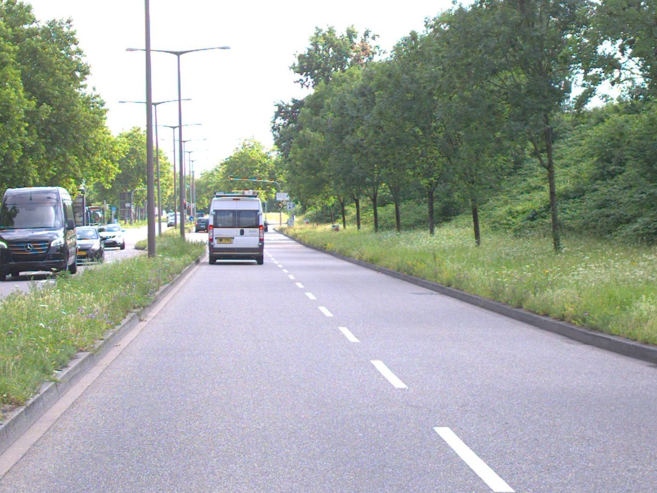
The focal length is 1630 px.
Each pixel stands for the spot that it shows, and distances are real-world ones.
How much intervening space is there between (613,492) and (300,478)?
1.88 metres

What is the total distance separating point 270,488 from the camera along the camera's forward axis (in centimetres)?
952

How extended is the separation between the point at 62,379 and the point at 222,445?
2.54 metres

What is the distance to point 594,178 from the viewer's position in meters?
64.5

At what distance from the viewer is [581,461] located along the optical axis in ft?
35.3

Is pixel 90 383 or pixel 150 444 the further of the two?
pixel 90 383

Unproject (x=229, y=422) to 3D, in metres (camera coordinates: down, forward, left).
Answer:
(1.35, 12.55, 0.76)

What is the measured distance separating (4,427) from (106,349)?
7.17 m

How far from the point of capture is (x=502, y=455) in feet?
35.8

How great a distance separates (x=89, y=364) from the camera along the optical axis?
51.6 feet

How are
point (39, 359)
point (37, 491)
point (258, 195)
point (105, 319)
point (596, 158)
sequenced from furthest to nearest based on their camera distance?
point (596, 158) → point (258, 195) → point (105, 319) → point (39, 359) → point (37, 491)

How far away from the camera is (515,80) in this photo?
4734cm

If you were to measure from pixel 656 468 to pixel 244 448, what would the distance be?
110 inches

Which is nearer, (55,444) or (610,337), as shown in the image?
(55,444)

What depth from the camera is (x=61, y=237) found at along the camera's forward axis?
1805 inches

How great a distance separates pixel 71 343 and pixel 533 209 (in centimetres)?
5349

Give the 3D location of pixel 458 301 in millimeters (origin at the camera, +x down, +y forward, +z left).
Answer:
(1057, 31222, -2498)

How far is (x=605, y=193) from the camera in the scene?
59564mm

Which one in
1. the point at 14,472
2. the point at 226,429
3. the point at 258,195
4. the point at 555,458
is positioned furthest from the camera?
the point at 258,195

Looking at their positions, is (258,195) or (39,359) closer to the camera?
(39,359)

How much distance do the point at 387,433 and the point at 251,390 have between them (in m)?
3.23

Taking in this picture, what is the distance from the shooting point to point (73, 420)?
12.7 metres

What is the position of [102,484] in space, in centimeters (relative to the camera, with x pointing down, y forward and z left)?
(140, 962, 133)
